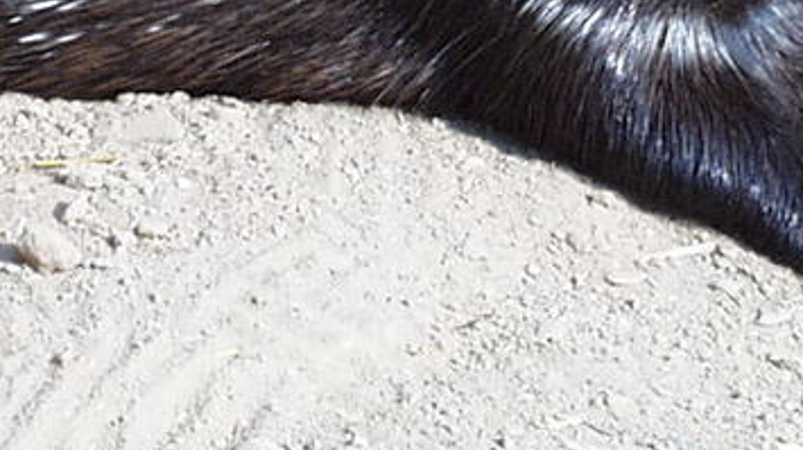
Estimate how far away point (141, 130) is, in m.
3.122
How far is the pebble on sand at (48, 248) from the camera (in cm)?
278.1
